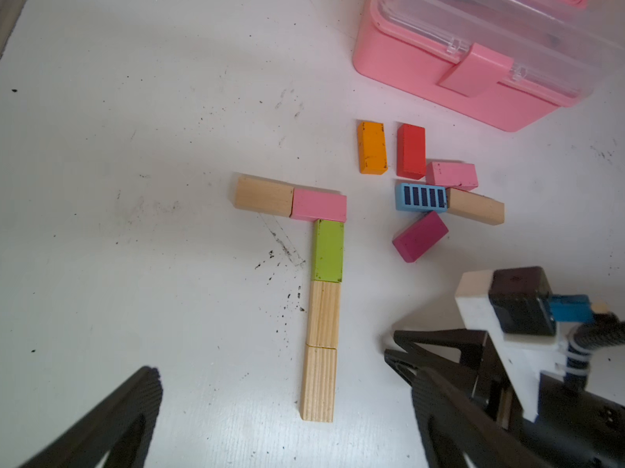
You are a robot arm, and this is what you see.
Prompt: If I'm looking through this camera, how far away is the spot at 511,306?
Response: It's 0.175 metres away.

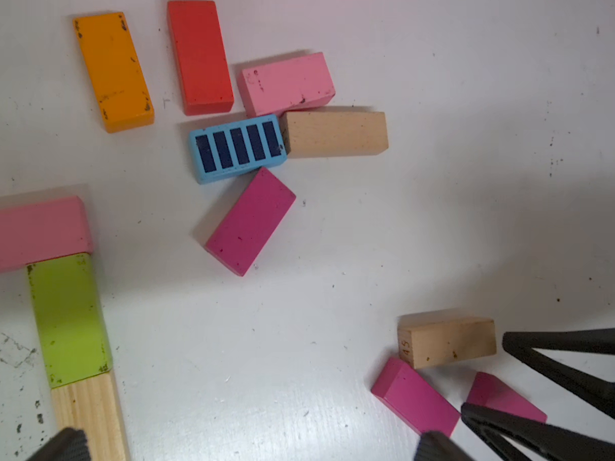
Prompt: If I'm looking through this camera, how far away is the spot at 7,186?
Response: It's 0.161 metres away.

